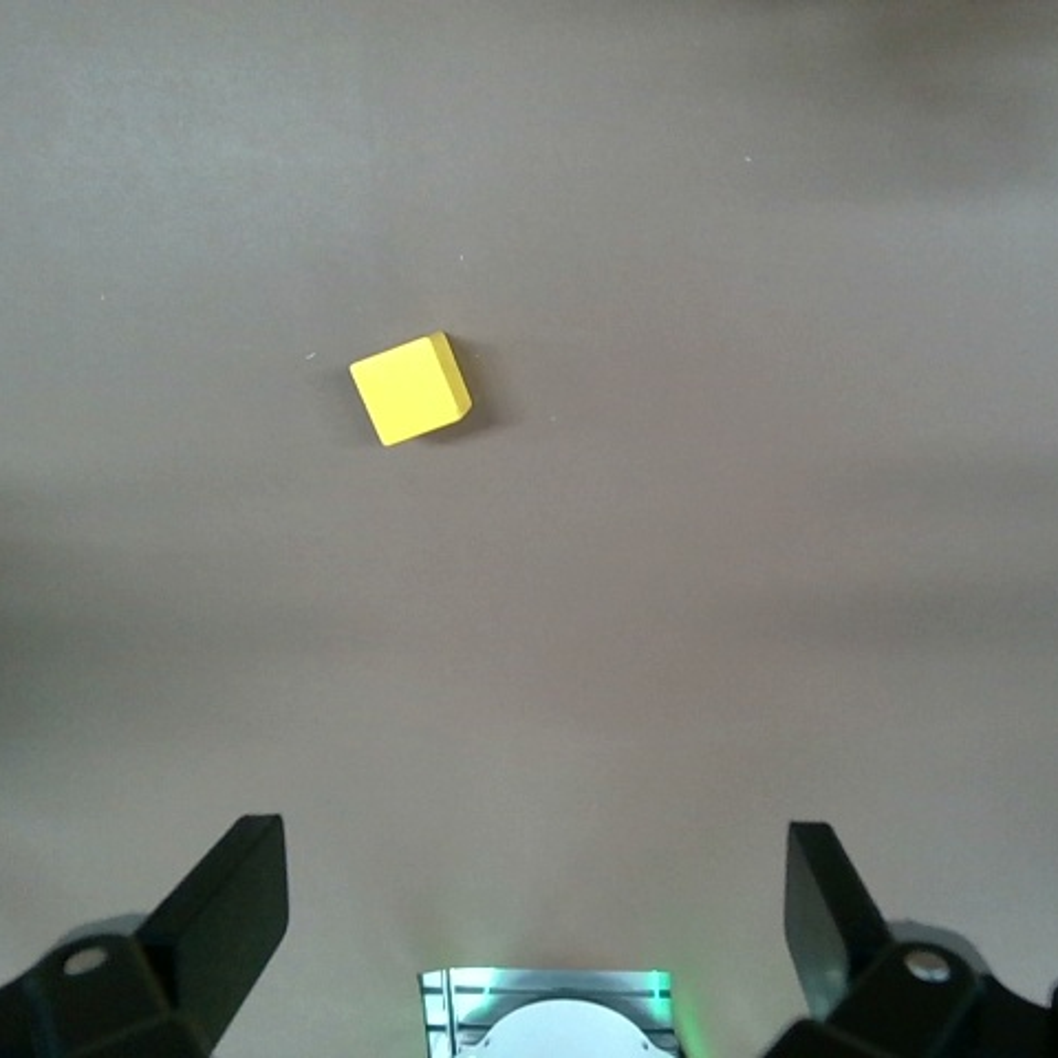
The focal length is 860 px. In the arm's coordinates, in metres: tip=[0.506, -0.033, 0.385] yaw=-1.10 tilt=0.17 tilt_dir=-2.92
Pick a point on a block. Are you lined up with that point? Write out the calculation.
Block: at (411, 384)
Spot straight below the gripper: (602, 458)
Error right in the picture ≈ -0.105 m
Error up in the picture ≈ 0.052 m
Picture right, in the arm's axes = (cos(yaw), sin(yaw)) = (cos(-1.10), sin(-1.10)) = (0.454, -0.891)
Picture up, in the arm's axes = (-sin(yaw), cos(yaw)) = (0.891, 0.454)
Move = error right × picture right + error up × picture up = -0.105 × (0.454, -0.891) + 0.052 × (0.891, 0.454) = (-0.001, 0.117) m
Target = tip + move = (0.506, -0.033) + (-0.001, 0.117) = (0.505, 0.084) m
Distance to move = √((-0.001)² + 0.117²) = 0.117 m
Lined up (within 0.02 m)? 0.117 ≥ 0.02, so no
